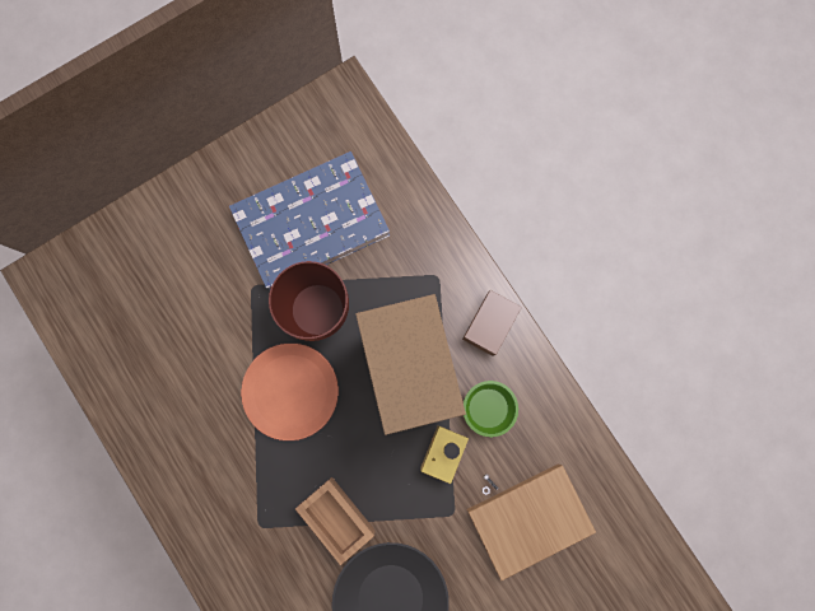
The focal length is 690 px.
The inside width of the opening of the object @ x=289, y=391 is 13.0 centimeters.
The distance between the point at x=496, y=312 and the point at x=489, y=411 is 13.9 centimeters.
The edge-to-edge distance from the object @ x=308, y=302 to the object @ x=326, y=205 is 1.0 centimeters.
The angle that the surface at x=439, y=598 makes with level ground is 35 degrees.
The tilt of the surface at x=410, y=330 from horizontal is 0 degrees.
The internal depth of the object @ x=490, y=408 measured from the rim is 2.5 centimeters.
